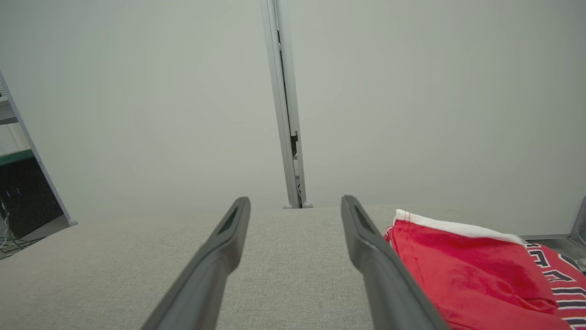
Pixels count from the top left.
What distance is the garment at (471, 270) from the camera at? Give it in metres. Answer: 0.224 metres
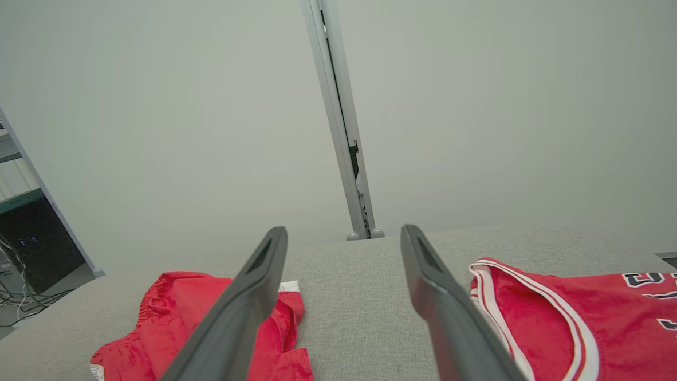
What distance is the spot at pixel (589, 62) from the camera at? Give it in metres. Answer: 0.586 metres
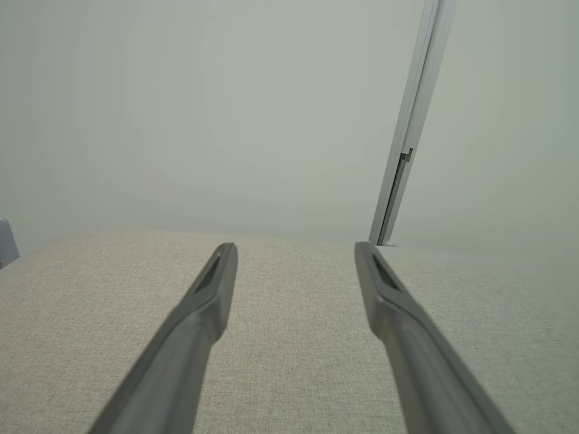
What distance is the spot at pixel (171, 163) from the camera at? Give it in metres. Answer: 0.705 metres
